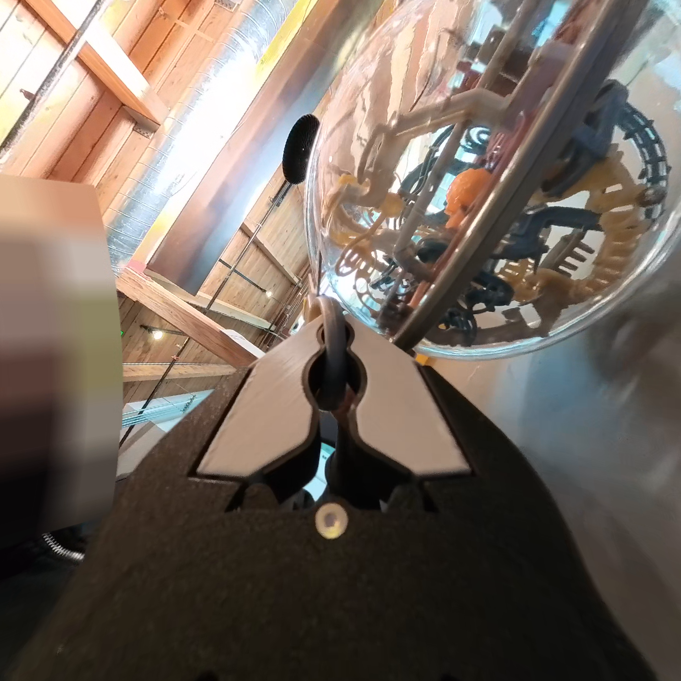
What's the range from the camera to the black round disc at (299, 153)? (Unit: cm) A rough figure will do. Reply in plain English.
The depth of the black round disc at (299, 153) is 182 cm.
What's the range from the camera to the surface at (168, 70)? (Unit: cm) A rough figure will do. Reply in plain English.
The depth of the surface at (168, 70) is 234 cm.
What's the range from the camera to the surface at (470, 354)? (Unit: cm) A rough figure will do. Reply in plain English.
The depth of the surface at (470, 354) is 15 cm.
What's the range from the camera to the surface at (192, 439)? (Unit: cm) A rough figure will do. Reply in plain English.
The depth of the surface at (192, 439) is 7 cm.
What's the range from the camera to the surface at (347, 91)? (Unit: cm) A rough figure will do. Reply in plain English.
The depth of the surface at (347, 91) is 13 cm.
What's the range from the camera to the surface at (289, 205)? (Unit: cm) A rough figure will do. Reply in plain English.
The depth of the surface at (289, 205) is 500 cm.
